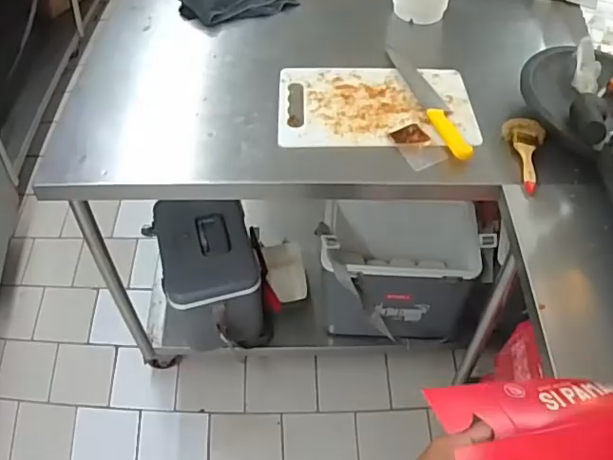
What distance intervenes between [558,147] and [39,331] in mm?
1411

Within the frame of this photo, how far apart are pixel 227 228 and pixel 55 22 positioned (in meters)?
1.27

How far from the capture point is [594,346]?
2.344ft

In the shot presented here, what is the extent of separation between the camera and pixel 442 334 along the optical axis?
1336mm

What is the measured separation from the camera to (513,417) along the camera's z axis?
1.249ft

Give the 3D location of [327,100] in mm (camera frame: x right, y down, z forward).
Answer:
(34, -227, 1018)

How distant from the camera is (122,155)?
956 mm

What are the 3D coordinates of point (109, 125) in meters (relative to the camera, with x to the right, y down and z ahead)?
(-0.363, -0.184, 1.014)

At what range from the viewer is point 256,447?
1384 mm

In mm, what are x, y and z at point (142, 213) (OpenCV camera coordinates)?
(-527, -51, 1821)

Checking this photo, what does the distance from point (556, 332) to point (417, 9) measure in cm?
75.0

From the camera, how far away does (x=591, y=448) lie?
14.38 inches

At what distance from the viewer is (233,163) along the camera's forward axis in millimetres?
954

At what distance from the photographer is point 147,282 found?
5.062 ft

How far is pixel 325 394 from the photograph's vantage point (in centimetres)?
146.7
